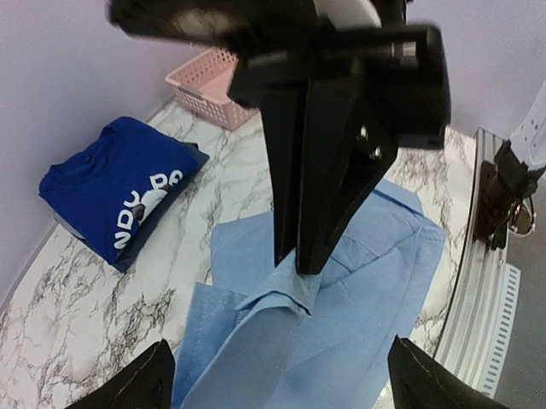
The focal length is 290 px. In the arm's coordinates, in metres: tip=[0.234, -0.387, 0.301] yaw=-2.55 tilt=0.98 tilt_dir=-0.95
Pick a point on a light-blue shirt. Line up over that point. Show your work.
Light-blue shirt: at (277, 338)
Going straight down, the gripper lands at: (291, 365)
Offset right in the picture ≈ -0.002 m
Offset up in the picture ≈ 0.010 m
Picture right, in the arm's axes = (cos(yaw), sin(yaw)) = (cos(-2.55), sin(-2.55)) = (-0.830, -0.558)
Picture up, in the arm's axes = (-sin(yaw), cos(yaw)) = (0.558, -0.830)
Move = offset right * picture right + offset up * picture up = -0.002 * (-0.830, -0.558) + 0.010 * (0.558, -0.830) = (0.007, -0.007) m
Goal = tip + move = (0.234, -0.387) + (0.007, -0.007) = (0.241, -0.394) m
Distance to move = sqrt(0.007^2 + (-0.007)^2) = 0.010 m
Already lined up (within 0.02 m)? 0.010 < 0.02, so yes
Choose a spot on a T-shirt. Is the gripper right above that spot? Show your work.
T-shirt: at (107, 189)
Going straight down, the gripper lands at: (291, 365)
Offset right in the picture ≈ -0.292 m
Offset up in the picture ≈ 0.242 m
Picture right, in the arm's axes = (cos(yaw), sin(yaw)) = (cos(-2.55), sin(-2.55)) = (-0.830, -0.558)
Picture up, in the arm's axes = (-sin(yaw), cos(yaw)) = (0.558, -0.830)
Move = offset right * picture right + offset up * picture up = -0.292 * (-0.830, -0.558) + 0.242 * (0.558, -0.830) = (0.377, -0.038) m
Goal = tip + move = (0.234, -0.387) + (0.377, -0.038) = (0.611, -0.425) m
Distance to move = sqrt(0.377^2 + (-0.038)^2) = 0.379 m
Lined up (within 0.02 m)? 0.379 >= 0.02, so no
